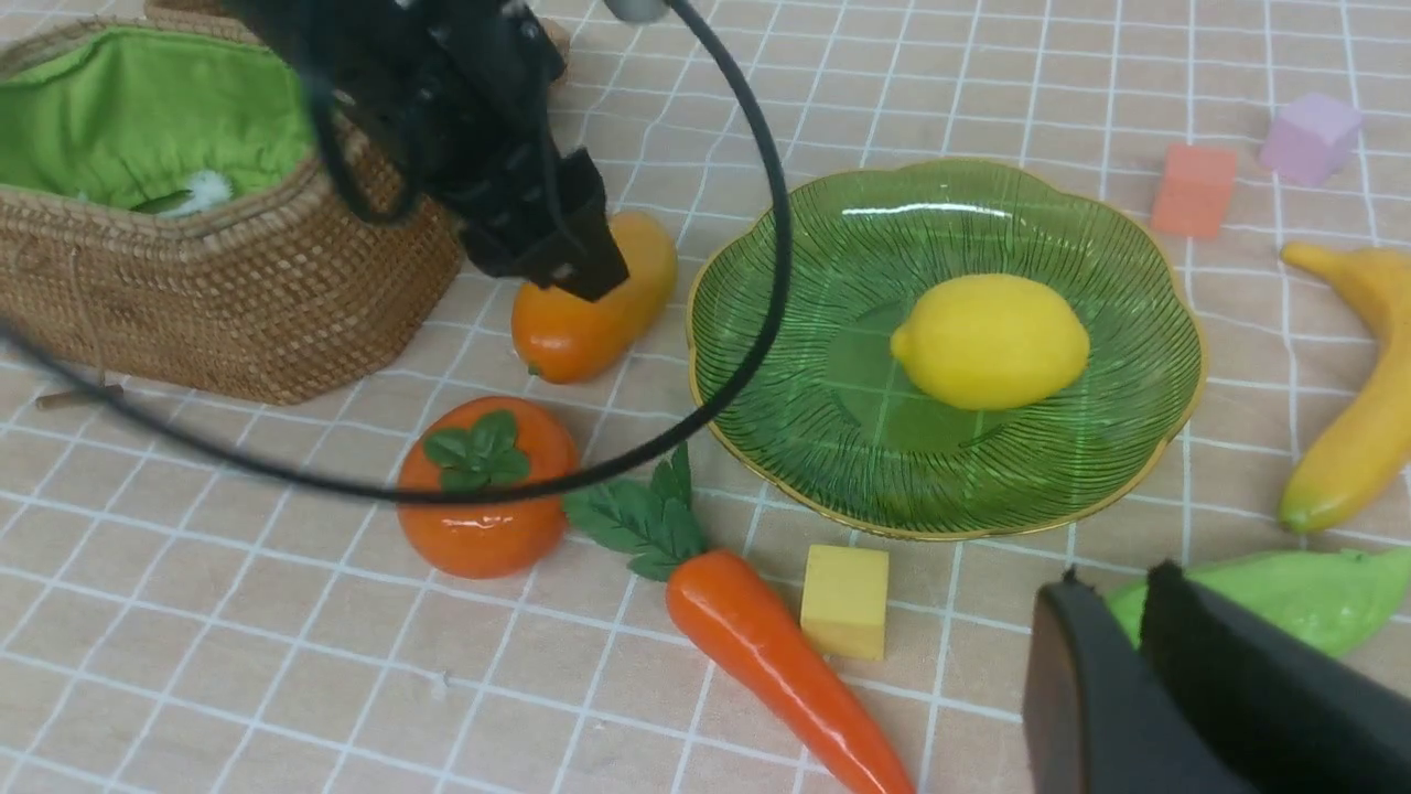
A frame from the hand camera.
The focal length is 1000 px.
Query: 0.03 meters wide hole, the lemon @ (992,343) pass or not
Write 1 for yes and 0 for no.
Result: 0
